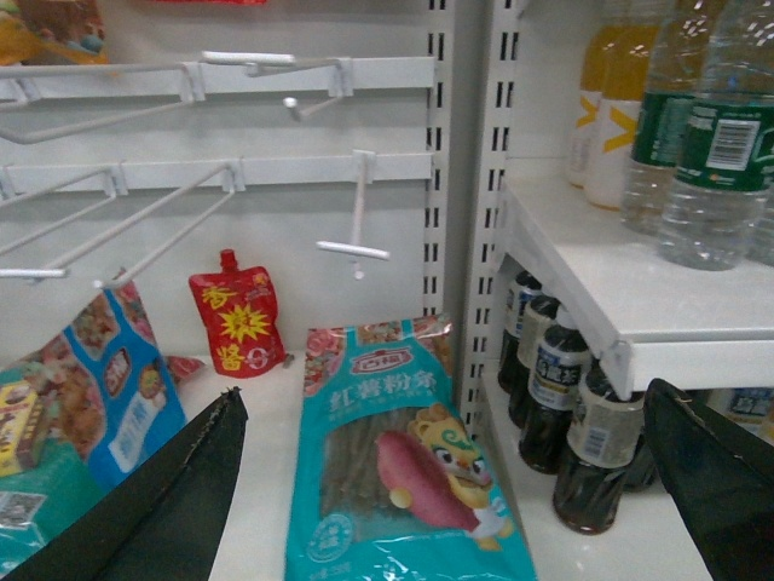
I need the distance from the fingertips to the teal noodle bag @ <399, 499>. Report lengths in inches. Round it. ~14in
